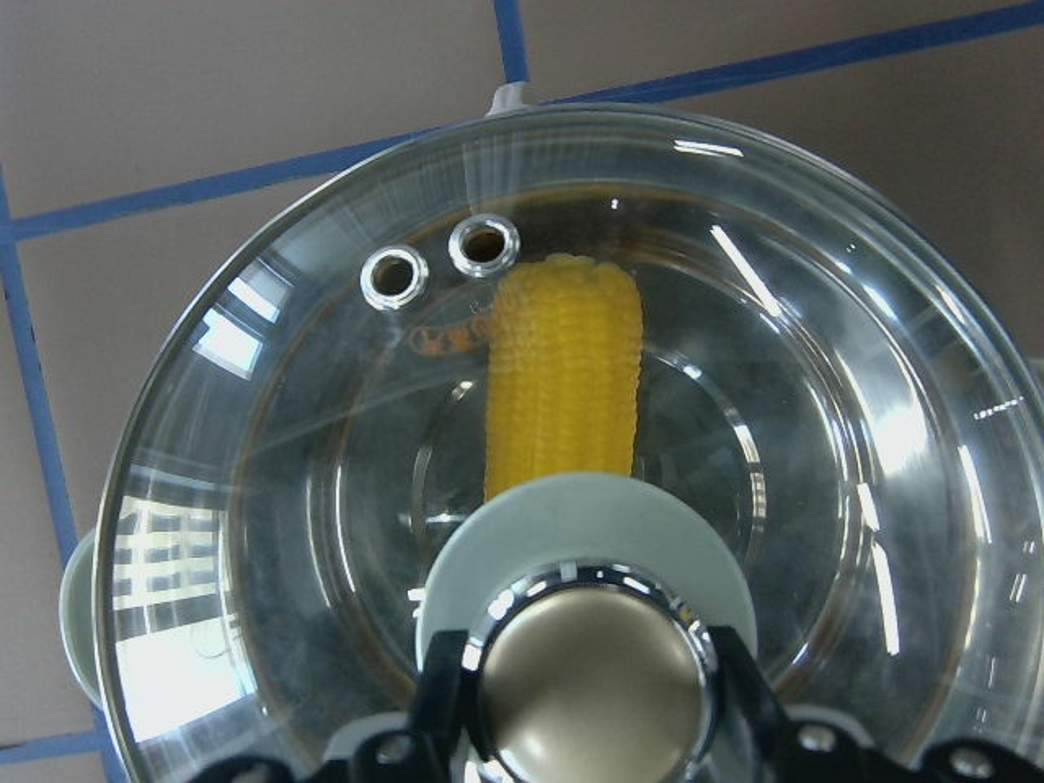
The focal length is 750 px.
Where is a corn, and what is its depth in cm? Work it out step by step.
Pixel: (566, 310)
Opposite edges: (488, 375), (636, 381)
Apparent size = √((636 - 488)² + (381 - 375)²) = 148 px
Actual size ≈ 4.7 cm
Distance from the camera = focal length · actual size / apparent size = 750 · 4.7 / 148 = 23.8 cm
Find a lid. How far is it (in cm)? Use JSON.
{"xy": [839, 406], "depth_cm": 24.6}
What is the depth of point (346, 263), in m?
0.211
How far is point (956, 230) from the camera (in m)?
0.312
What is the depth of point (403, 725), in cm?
11.9
